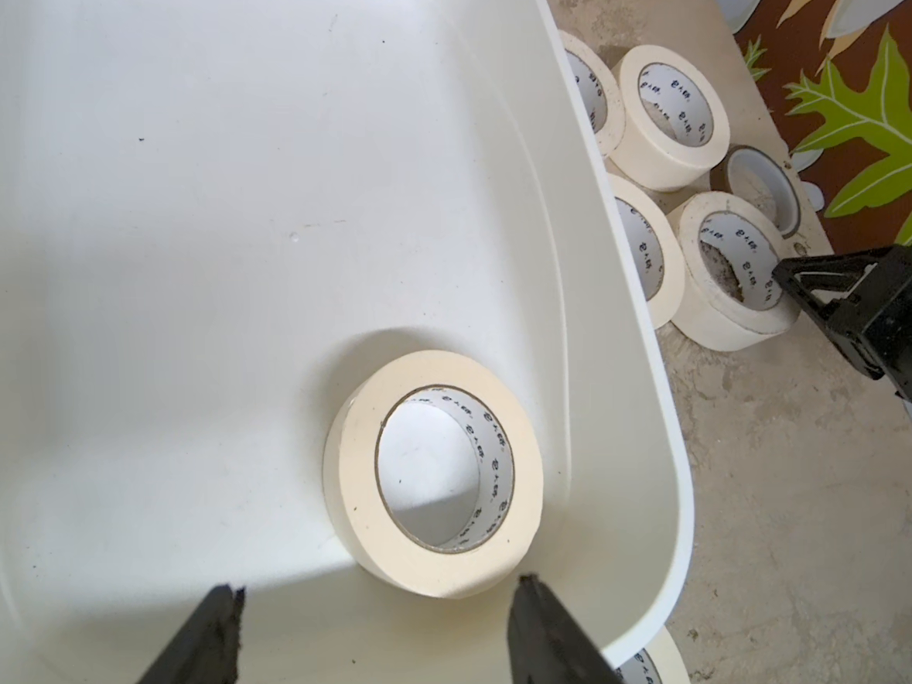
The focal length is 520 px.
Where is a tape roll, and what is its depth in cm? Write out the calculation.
Location: (445, 381)
Edge pixels: (323, 473), (542, 473)
Apparent span = 542 − 323 = 219 px
Actual span ≈ 12.0 cm
Depth = focal length × actual span / apparent span = 520 × 12.0 / 219 = 28.5 cm
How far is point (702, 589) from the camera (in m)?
0.344
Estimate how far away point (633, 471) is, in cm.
27.4
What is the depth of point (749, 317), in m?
0.387
